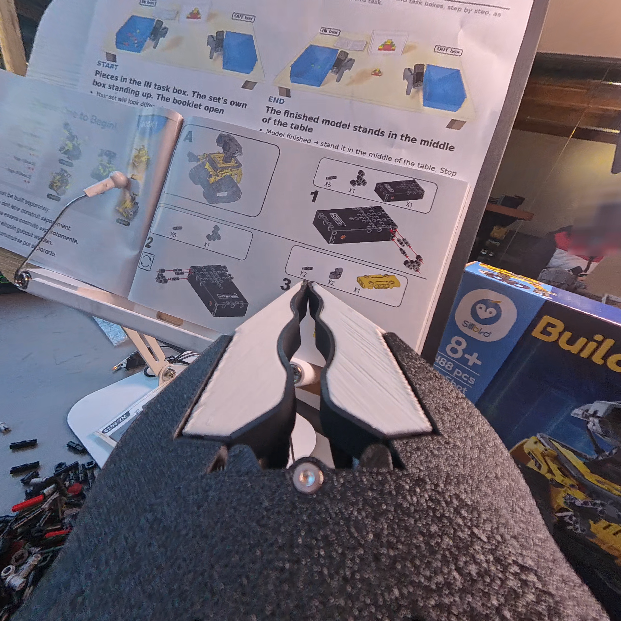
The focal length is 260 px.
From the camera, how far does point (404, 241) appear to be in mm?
150

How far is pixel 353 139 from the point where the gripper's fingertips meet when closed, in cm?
9.4

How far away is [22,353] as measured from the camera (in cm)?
31.9

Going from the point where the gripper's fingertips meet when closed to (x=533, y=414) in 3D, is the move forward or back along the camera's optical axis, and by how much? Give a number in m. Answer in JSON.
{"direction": "forward", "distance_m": 0.059}

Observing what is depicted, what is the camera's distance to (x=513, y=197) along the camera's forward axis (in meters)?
1.332

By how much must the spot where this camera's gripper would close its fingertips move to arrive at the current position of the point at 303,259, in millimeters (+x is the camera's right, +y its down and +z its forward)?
(-4, -16, 4)

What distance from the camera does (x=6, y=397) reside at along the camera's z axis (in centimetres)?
26.7

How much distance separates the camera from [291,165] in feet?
0.523

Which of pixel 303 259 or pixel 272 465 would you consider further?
pixel 272 465

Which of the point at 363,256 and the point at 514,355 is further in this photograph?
the point at 514,355

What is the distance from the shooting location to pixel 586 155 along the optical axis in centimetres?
252.3

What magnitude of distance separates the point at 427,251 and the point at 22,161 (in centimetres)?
29.3

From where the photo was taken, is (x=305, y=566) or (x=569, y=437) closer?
(x=305, y=566)

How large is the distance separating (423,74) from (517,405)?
0.829 ft

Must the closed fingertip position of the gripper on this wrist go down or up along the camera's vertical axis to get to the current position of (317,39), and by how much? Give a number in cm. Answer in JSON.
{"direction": "up", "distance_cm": 15.6}

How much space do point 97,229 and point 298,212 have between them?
0.468 ft

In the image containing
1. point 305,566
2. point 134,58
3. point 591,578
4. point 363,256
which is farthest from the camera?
point 591,578

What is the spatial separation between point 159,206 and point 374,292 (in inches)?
5.89

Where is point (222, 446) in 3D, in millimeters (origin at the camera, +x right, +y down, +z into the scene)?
(-21, 32, 61)

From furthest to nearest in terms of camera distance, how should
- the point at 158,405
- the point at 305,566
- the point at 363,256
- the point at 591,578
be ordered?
the point at 591,578
the point at 363,256
the point at 158,405
the point at 305,566

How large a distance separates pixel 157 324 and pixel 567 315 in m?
0.279

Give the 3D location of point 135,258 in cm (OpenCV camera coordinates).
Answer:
(-11.7, -3.4, 17.4)

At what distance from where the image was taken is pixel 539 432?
0.212 m

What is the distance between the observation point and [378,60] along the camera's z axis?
0.158 metres

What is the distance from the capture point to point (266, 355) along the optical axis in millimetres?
86

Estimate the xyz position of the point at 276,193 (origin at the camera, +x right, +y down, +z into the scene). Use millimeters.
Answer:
(-21, -72, 161)

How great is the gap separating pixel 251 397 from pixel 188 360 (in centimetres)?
32.6
